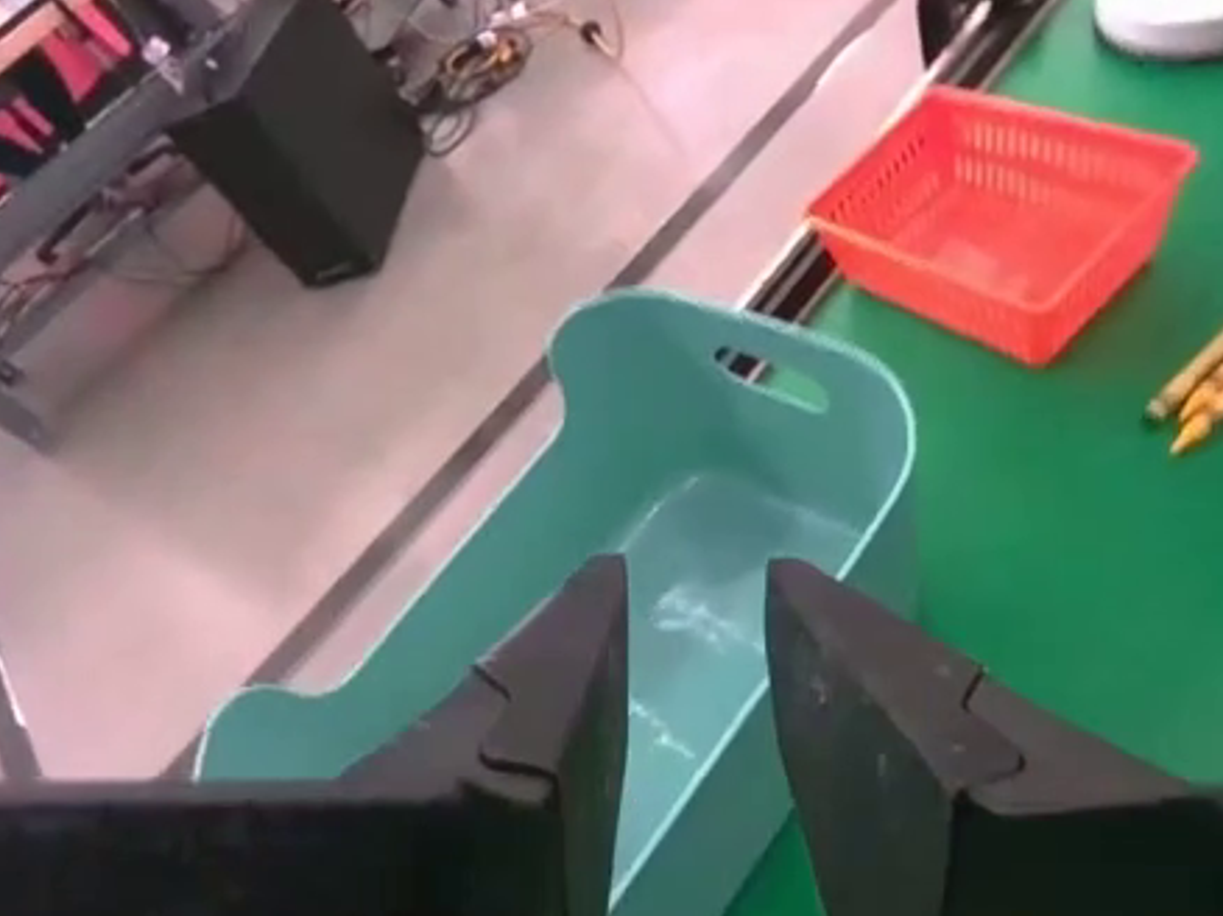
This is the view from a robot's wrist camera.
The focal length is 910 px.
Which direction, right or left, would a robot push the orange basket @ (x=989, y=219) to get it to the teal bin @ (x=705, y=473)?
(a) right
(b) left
(b)
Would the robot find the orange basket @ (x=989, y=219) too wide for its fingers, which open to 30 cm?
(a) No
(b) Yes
(a)
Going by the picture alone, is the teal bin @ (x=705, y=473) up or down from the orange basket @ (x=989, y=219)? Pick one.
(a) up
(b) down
(b)
